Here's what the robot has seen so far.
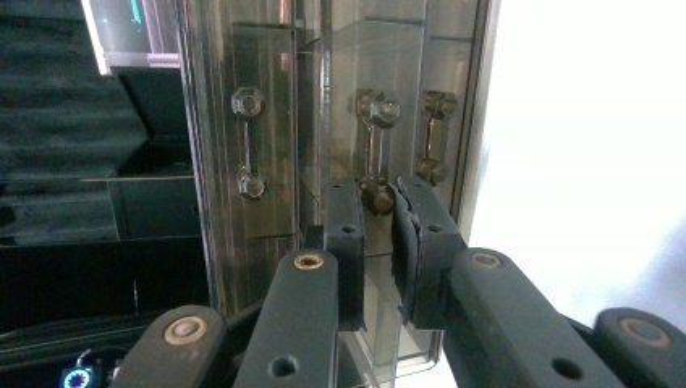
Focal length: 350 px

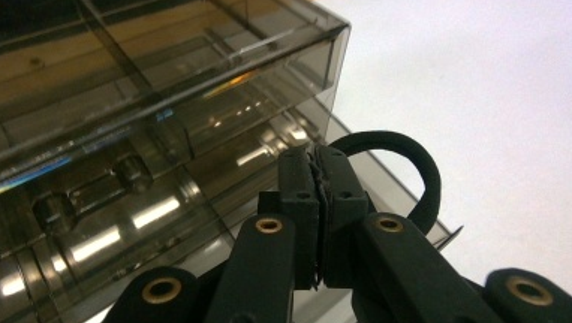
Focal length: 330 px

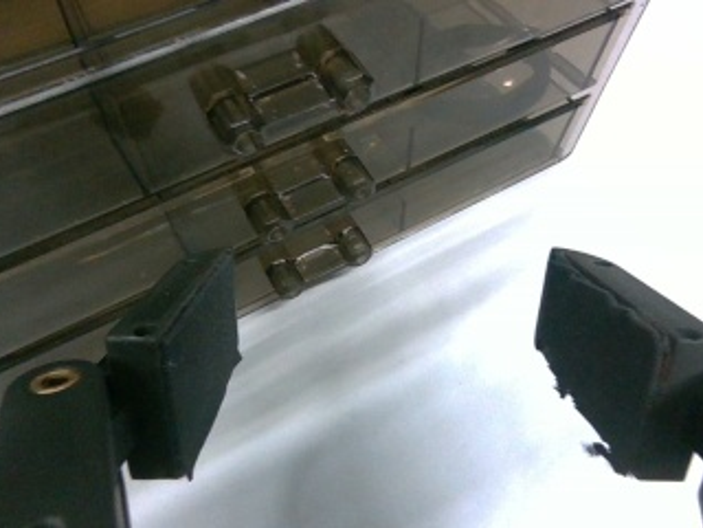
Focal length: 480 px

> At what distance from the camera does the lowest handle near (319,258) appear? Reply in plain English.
15.9 cm or so.
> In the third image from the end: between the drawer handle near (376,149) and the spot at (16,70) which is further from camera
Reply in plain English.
The spot at (16,70), I'd say.
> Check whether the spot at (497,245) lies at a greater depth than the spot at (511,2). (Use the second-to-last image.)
No.
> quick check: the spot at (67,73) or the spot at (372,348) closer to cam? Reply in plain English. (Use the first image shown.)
The spot at (372,348) is closer to the camera.
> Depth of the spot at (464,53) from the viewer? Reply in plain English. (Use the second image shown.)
The spot at (464,53) sits about 31.0 cm away.
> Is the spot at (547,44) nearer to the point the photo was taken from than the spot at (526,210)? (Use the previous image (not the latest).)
No.
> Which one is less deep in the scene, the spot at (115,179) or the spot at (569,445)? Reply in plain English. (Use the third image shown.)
Looks like the spot at (115,179).
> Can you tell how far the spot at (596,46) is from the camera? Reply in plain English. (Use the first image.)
Somewhere near 9.1 cm.
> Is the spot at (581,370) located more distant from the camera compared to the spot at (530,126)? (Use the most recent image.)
No.
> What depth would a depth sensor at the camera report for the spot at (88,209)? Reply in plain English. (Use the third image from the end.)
Roughly 160.5 cm.
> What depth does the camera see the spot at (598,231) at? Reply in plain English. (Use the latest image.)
Its depth is about 18.3 cm.
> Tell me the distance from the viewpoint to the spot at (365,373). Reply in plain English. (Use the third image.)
15.9 cm or so.
